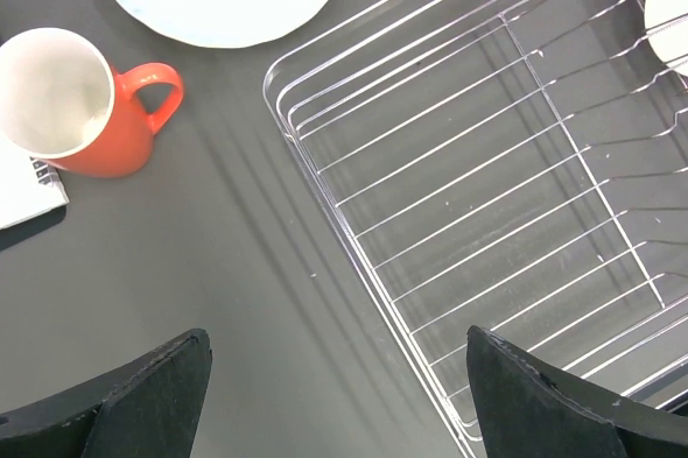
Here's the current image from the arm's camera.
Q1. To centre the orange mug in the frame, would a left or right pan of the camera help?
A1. left

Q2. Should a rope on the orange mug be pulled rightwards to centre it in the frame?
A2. yes

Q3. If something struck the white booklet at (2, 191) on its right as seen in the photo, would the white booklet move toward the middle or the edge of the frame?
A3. the edge

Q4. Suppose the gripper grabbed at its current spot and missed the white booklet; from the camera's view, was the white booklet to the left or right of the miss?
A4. left

